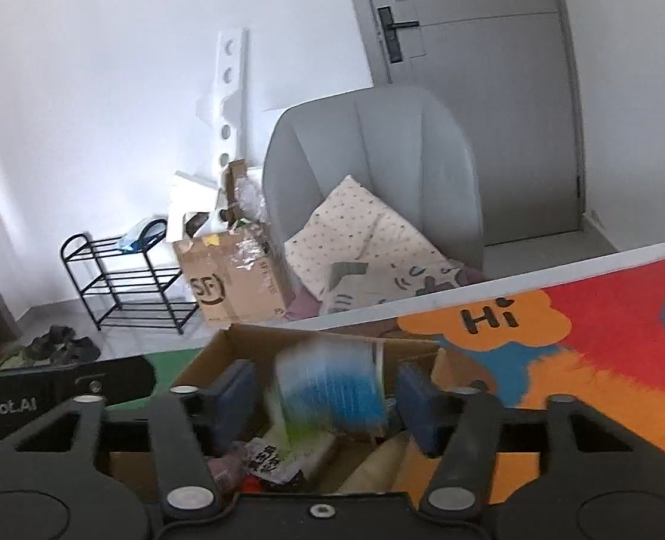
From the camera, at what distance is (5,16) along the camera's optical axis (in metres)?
1.519

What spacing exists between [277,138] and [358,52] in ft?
2.876

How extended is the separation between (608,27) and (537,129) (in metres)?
0.586

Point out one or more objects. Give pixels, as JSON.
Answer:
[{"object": "blurred blue packet", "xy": [334, 389]}]

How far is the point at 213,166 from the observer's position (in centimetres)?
173.2

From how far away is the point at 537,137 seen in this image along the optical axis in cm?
169.3

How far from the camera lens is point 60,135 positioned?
1.820 metres

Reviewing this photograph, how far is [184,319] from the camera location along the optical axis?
1947 mm

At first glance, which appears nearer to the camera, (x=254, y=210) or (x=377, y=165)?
(x=377, y=165)

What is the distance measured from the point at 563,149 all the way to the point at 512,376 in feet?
5.679

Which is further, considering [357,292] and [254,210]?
[254,210]

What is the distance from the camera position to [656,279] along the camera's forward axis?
375mm

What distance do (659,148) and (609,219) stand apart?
531 mm

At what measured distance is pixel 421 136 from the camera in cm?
92.9

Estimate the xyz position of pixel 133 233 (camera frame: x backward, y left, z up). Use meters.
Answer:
(-1.753, 0.839, 0.151)

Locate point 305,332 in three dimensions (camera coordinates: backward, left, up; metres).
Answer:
(-0.272, 0.017, -0.039)

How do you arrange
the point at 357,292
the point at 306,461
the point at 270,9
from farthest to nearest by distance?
the point at 270,9
the point at 357,292
the point at 306,461

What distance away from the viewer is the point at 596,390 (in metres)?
0.289
